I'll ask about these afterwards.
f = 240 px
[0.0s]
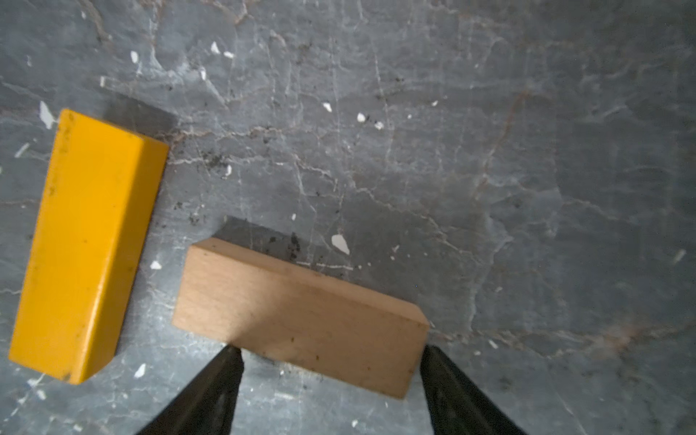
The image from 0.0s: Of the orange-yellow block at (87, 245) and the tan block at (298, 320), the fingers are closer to the tan block.
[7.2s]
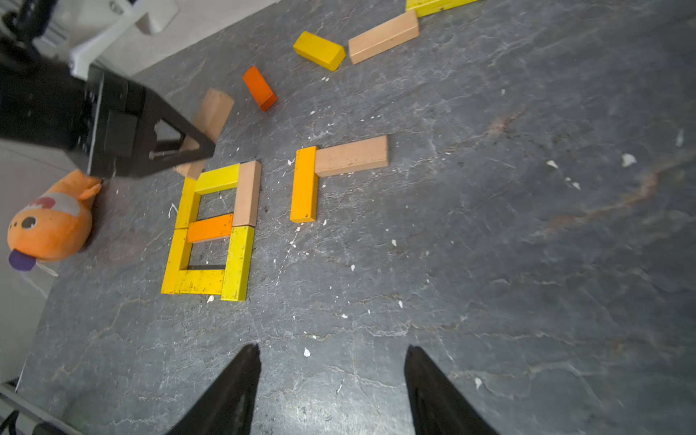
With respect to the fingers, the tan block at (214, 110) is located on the left.
